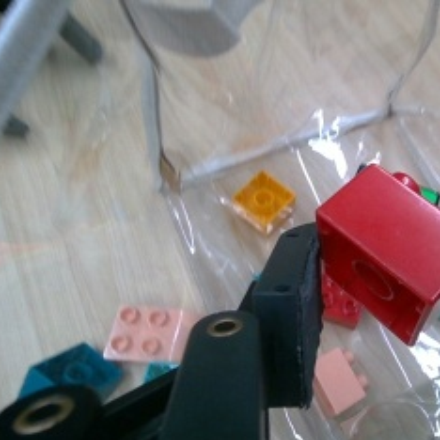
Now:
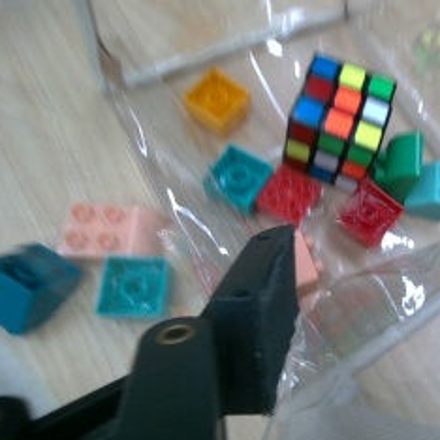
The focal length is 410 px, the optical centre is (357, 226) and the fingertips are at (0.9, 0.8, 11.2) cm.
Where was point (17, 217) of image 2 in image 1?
[70, 314]
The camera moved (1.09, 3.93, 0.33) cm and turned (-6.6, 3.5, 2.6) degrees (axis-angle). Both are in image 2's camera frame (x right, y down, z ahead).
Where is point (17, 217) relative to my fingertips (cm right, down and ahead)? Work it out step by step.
In image 1: (70, 314)
Lens distortion: small
Corrected for the turn = (70, 314) rotated by (6.6, -3.5, -2.6) degrees = (41, 282)
Shift in y = 282 − 217 = 65 px
Pixels from centre = 282 − 226 = 56 px
Depth = (focal length × move down − pixels from centre × move ahead) ÷ shift = (410 × 3.93 − 56 × 0.33) ÷ 65 = (1611.3 − 18.48) ÷ 65 = 1592.82 ÷ 65 = 24.5 cm
Right of the camera ≈ -20.5 cm
Down from the camera ≈ -0.6 cm
From the fingertips = (right, down, depth) − fingertips = (-20.5, -0.6, 24.5) − (0.9, 0.8, 11.2) = (-21.4, -1.4, 13.3) cm
Between the fingers? no
